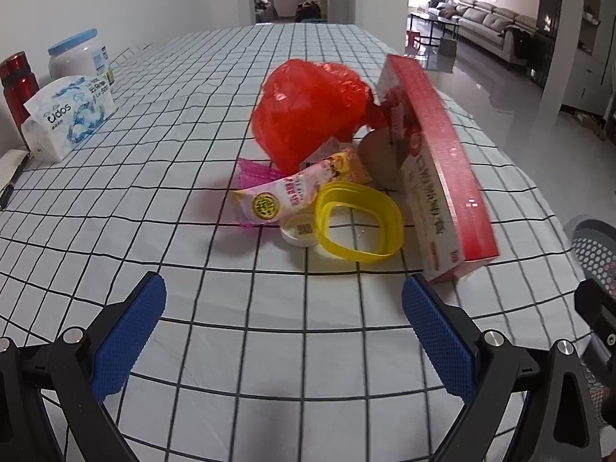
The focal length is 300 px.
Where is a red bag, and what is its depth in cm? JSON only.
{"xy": [309, 103], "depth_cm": 21.4}
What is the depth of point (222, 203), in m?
0.273
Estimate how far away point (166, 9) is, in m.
1.120
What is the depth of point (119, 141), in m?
0.378
